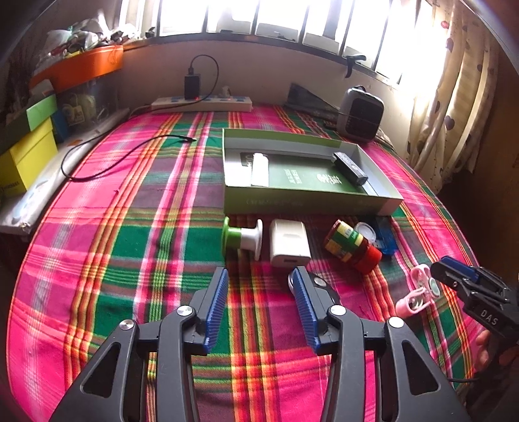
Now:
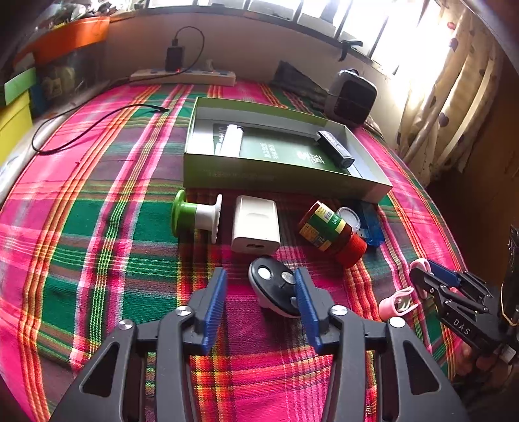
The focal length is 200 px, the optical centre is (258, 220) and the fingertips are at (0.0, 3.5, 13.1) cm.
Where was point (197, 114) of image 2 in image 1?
[225, 145]
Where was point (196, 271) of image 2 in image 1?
[243, 284]
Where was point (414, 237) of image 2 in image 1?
[426, 243]
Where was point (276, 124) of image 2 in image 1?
[296, 149]
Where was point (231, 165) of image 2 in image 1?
[265, 194]
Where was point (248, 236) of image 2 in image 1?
[284, 253]
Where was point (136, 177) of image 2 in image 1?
[178, 205]
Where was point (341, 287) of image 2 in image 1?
[362, 291]
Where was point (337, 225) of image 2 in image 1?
[356, 239]
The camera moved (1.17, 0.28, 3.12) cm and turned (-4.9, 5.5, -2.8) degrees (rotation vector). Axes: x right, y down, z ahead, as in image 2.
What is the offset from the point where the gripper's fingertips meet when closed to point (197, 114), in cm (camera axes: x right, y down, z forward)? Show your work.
Same point in image 1: (225, 145)
Lens distortion: too large to triangulate
Depth by eye ≈ 23.9 cm
Right of the camera ≈ -8.5 cm
Down from the camera ≈ -14.6 cm
From the fingertips = (right, down, depth) - fingertips = (-8.5, -14.6, 23.9) - (0.0, 3.5, 13.1) = (-8.5, -18.1, 10.8) cm
Would closing now pinch that exact spot? no
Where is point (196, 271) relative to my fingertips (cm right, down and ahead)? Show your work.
Same point in image 1: (243, 284)
Lens distortion: too large to triangulate
Depth by eye ≈ 12.7 cm
Right of the camera ≈ -4.2 cm
Down from the camera ≈ 3.4 cm
From the fingertips = (right, down, depth) - fingertips = (-4.2, 3.4, 12.7) - (0.0, 3.5, 13.1) = (-4.2, -0.1, -0.4) cm
Would closing now pinch that exact spot? maybe
